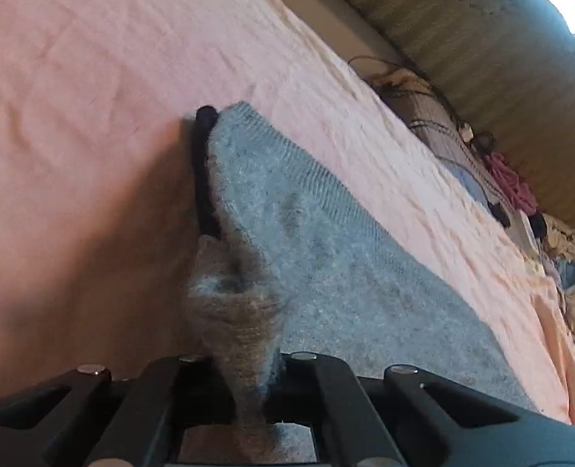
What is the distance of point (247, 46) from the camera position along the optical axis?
0.423m

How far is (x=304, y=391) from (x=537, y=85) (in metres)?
1.680

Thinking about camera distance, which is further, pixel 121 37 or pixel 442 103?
pixel 442 103

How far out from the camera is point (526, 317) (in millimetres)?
667

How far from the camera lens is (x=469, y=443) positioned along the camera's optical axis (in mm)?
66

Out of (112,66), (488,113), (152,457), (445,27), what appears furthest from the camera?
(488,113)

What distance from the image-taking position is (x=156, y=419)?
0.073 meters

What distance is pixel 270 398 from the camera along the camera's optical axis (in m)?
0.102

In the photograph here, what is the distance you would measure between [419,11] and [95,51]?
129.8cm

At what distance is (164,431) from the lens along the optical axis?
0.241ft

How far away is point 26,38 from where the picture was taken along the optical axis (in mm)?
206

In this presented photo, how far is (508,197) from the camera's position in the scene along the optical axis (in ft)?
4.819

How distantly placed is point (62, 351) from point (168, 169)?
0.122 metres

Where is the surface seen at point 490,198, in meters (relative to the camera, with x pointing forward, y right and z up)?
(1.138, 0.540, 0.089)

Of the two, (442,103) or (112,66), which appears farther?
(442,103)

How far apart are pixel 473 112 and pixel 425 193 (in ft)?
3.612

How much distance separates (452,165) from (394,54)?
0.569 metres

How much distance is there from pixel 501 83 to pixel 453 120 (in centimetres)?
29.4

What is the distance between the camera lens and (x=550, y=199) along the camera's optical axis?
1.744m

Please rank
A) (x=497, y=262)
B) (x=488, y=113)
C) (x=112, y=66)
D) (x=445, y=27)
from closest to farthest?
(x=112, y=66) → (x=497, y=262) → (x=445, y=27) → (x=488, y=113)

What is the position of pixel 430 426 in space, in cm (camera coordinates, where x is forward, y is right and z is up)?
(7.3, 2.6, -3.4)

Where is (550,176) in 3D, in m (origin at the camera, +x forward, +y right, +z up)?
(1.666, 1.084, 0.225)
